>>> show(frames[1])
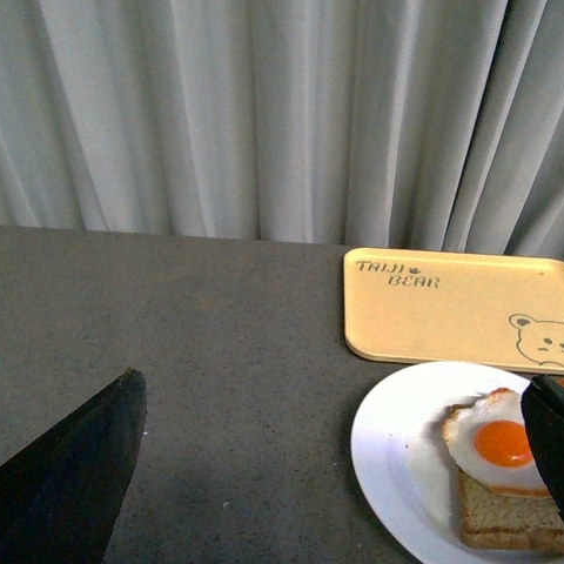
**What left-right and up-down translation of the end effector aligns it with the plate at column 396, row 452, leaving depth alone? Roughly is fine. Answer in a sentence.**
Move the gripper 3 in right and 9 in down.

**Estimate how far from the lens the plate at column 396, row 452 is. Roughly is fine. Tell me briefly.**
Estimated at 14 in.

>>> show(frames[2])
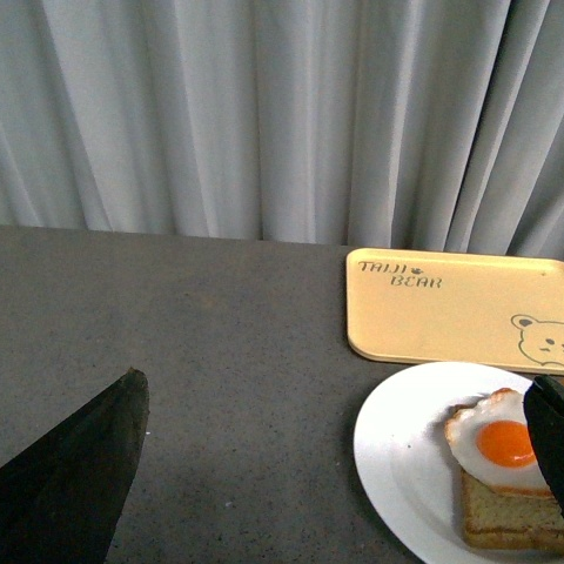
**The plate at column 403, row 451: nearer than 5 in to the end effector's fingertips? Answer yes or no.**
no

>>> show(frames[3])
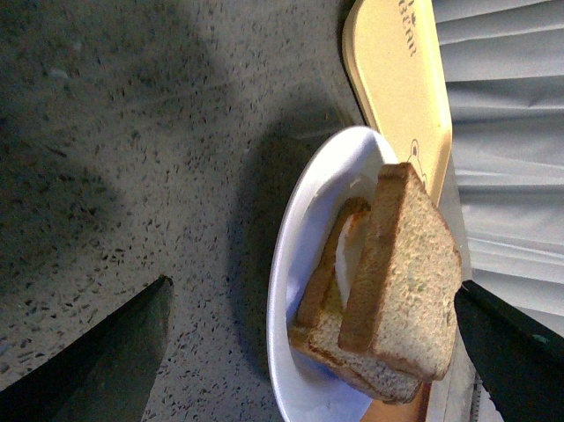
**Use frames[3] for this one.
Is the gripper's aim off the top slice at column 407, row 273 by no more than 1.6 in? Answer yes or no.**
no

